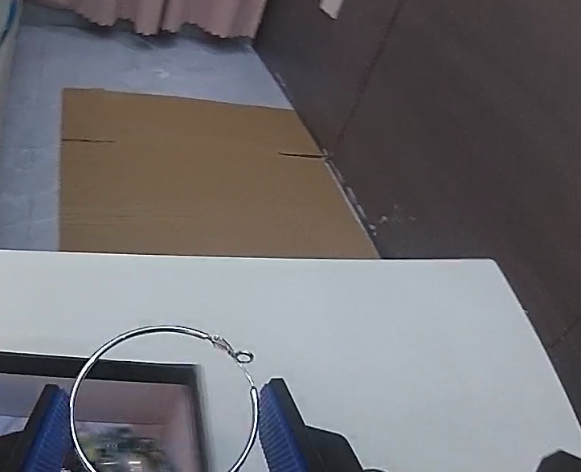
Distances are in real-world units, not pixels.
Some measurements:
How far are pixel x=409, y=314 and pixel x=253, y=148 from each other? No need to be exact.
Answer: About 38 in, straight-line.
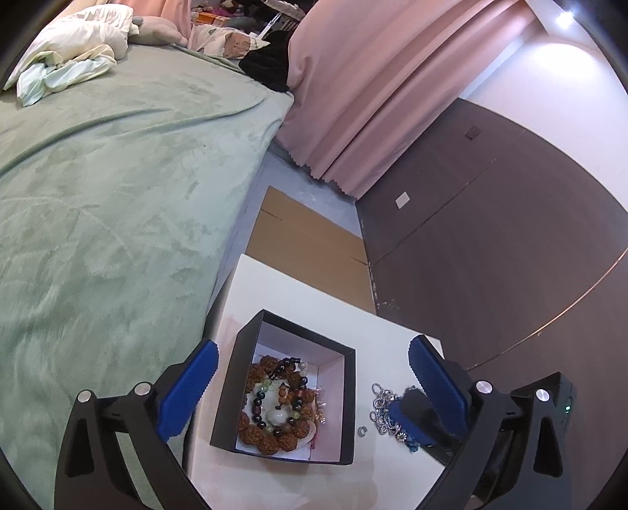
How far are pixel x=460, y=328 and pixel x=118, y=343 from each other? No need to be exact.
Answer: About 37 in, straight-line.
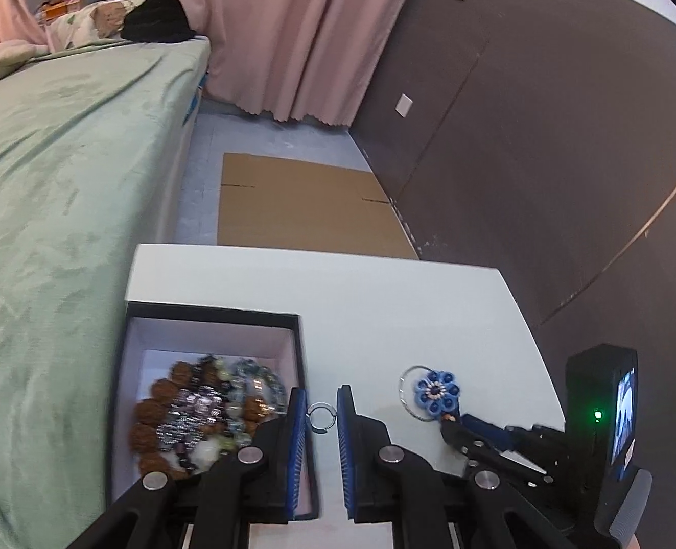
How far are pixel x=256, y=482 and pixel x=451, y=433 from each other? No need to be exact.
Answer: About 8 in, straight-line.
